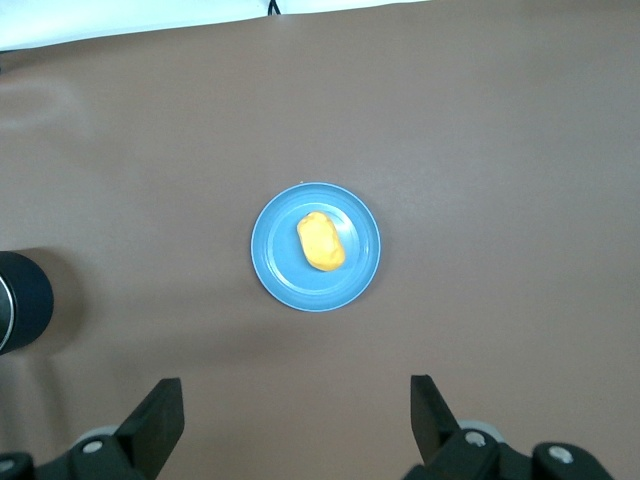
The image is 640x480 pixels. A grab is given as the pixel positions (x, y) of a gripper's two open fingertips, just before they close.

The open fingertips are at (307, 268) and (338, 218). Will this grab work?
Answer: Yes

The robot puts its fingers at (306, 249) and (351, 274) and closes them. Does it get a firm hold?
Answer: No

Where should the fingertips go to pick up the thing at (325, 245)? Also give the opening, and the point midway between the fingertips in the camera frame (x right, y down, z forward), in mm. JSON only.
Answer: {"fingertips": [[297, 251], [344, 232]], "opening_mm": 76, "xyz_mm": [-2, 1, 591]}

